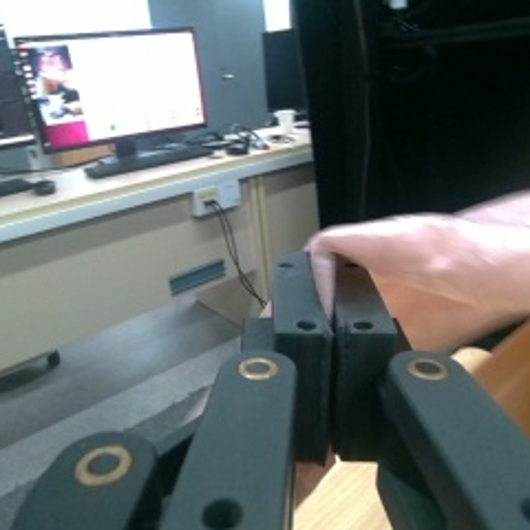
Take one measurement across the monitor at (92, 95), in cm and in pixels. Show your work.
Actual span ≈ 59.2 cm
Endpoints: (32, 99), (202, 88)
Span in the image = √((202 - 32)² + (99 - 88)²) = 170 px
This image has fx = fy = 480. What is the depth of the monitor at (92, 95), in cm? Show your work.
Depth = focal length · actual span / span in the image = 480 · 59.2 / 170 = 167.2 cm
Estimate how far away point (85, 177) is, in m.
1.53
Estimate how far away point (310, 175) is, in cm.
178.4
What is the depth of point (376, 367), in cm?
8.2
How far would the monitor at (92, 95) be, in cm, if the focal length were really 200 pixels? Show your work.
Depth = focal length · actual span / span in the image = 200 · 59.2 / 170 = 69.6 cm
